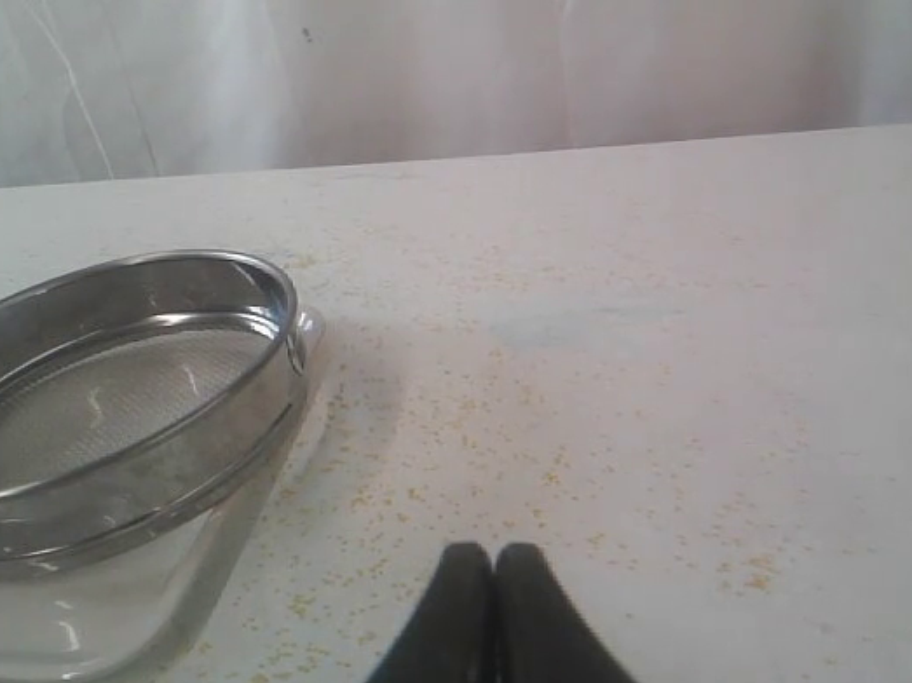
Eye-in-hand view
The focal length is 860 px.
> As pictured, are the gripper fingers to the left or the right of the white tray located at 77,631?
right
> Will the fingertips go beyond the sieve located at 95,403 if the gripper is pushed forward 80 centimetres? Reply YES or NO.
YES
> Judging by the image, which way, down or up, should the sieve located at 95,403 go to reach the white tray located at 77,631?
down
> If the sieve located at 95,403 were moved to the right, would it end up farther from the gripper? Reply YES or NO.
NO
